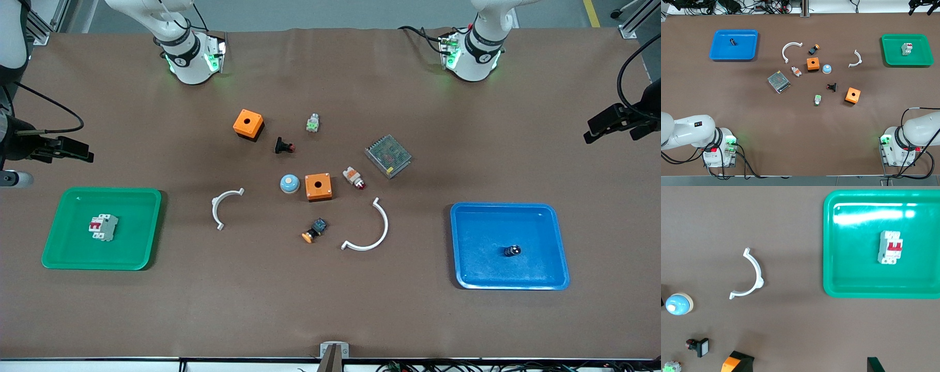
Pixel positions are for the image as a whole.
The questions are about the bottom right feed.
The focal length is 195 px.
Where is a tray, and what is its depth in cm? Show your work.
Pixel: (851, 260)
Opposite edges: (894, 190), (894, 297)
Size in the image = 297 - 190 = 107 px
True size ≈ 26.2 cm
Distance from the camera = focal length · true size / size in the image = 195 · 26.2 / 107 = 47.7 cm
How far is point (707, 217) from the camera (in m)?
0.498
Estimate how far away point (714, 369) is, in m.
0.631
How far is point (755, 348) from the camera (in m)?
0.603
